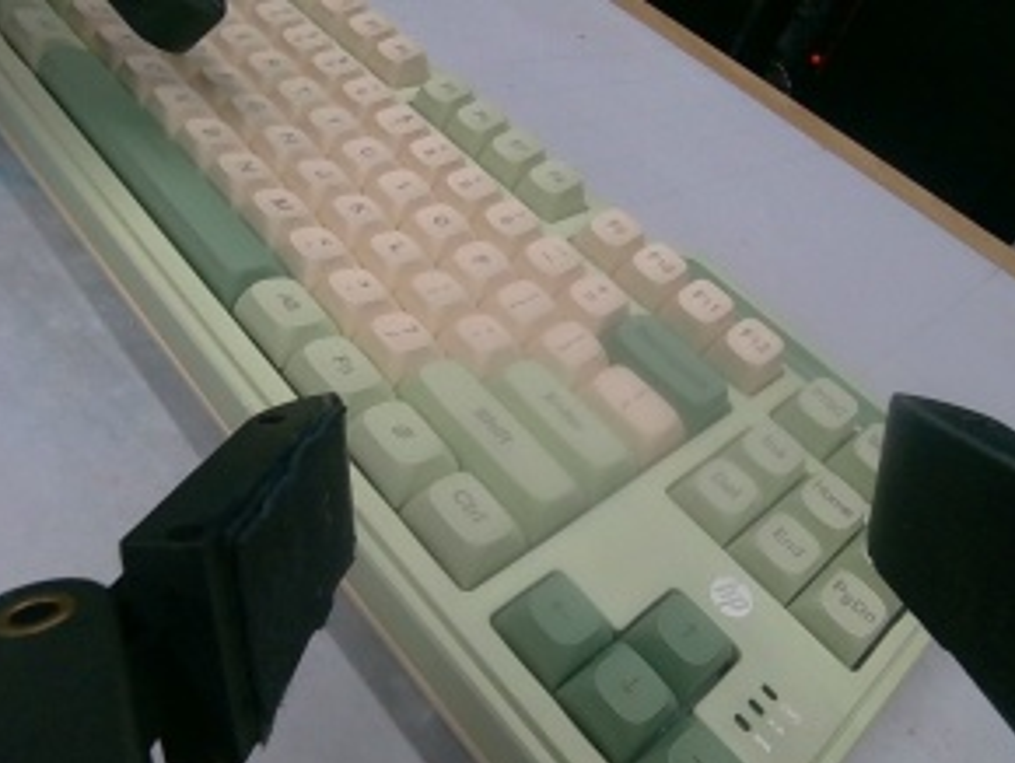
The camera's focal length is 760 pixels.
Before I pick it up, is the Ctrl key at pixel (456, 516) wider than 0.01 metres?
Yep

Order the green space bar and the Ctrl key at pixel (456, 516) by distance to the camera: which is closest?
The Ctrl key

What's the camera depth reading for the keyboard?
Roughly 0.155 metres

